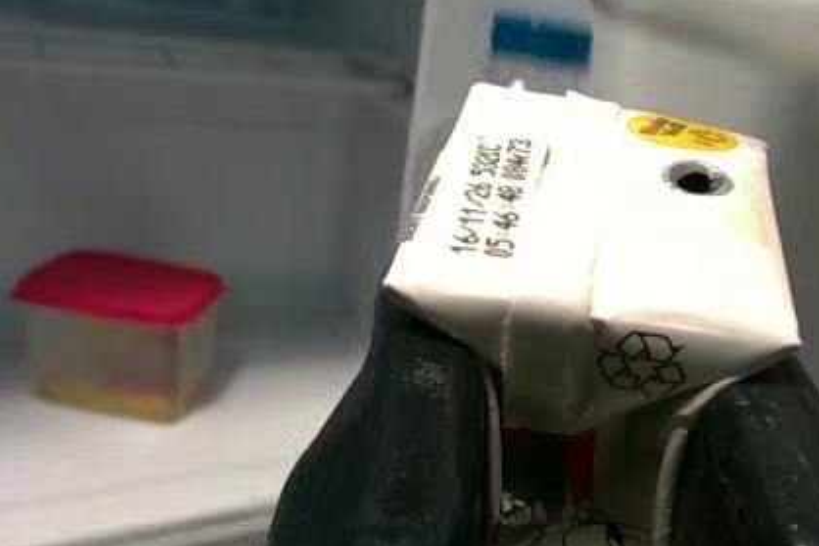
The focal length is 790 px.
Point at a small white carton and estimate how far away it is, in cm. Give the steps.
Location: (596, 261)
Opposite edges: (412, 226), (796, 320)
Apparent size = sqrt((796 - 412)^2 + (320 - 226)^2) = 395 px
Real size: about 3.6 cm
Distance from the camera = focal length * real size / apparent size = 790 * 3.6 / 395 = 7.2 cm
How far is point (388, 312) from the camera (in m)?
0.071
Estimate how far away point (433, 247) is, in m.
0.072
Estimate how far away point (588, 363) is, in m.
0.070
